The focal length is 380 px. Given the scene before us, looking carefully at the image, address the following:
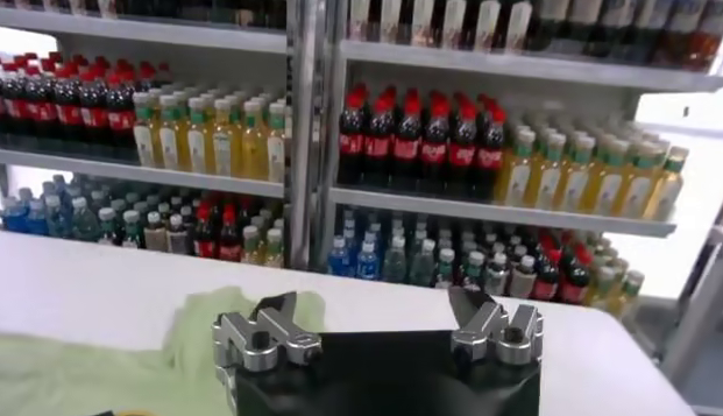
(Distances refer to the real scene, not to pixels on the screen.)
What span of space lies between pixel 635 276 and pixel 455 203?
1.736ft

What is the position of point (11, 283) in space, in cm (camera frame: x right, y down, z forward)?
(-38.8, 8.4, 42.2)

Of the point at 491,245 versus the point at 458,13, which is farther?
the point at 491,245

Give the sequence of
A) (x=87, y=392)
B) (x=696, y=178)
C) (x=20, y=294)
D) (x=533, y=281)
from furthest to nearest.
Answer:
(x=696, y=178) > (x=533, y=281) > (x=20, y=294) > (x=87, y=392)

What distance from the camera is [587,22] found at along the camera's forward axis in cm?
86.6

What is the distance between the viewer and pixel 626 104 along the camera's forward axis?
1210 mm

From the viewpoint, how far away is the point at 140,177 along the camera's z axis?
1042 millimetres

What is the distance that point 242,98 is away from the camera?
3.472 feet

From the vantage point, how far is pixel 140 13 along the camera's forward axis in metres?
0.960

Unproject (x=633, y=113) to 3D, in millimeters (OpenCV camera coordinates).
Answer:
(873, -302, 1206)

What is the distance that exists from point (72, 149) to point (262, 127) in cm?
55.3

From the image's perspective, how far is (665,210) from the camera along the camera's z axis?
0.949 m

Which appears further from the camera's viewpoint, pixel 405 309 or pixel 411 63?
pixel 411 63

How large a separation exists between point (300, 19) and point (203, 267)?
0.551 metres

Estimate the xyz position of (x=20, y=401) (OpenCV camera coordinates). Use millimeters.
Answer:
(-262, 148, 292)

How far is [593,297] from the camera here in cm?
102.7

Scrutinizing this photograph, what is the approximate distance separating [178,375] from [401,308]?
0.236 m

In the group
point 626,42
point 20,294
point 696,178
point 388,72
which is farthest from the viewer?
point 696,178

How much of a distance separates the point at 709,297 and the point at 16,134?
70.11 inches

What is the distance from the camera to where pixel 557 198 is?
97.2 centimetres

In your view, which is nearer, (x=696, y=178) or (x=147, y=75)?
(x=147, y=75)

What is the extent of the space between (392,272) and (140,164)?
0.764 metres

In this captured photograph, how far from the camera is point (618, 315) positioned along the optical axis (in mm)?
1021
